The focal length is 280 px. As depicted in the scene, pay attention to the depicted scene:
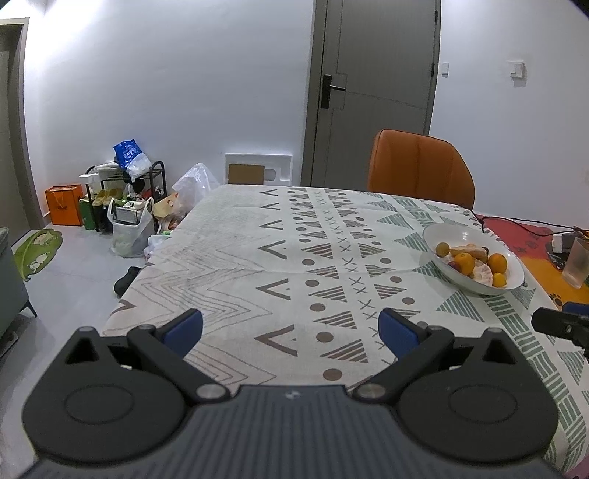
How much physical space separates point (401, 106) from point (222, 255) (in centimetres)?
176.1

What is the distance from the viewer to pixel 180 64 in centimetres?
141.8

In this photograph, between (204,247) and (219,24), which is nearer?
(204,247)

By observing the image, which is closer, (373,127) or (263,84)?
(263,84)

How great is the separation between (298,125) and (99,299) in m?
1.619

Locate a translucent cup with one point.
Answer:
(579, 262)

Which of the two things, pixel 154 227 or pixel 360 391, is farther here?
pixel 154 227

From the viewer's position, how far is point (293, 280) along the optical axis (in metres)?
0.361

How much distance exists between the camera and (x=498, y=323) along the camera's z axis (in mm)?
295

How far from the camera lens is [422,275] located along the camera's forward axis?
0.384 metres

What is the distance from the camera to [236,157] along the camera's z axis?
1.740 m

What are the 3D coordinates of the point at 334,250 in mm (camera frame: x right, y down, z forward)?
(65, 6, 423)

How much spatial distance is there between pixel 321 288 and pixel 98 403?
0.318 m

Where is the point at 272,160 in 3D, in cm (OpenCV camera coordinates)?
(-13.4, -57.4, 177.0)

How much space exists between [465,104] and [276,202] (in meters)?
1.425

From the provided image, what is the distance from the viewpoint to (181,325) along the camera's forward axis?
10.5 centimetres

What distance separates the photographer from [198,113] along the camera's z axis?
1.608 metres

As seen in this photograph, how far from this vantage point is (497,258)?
0.379m
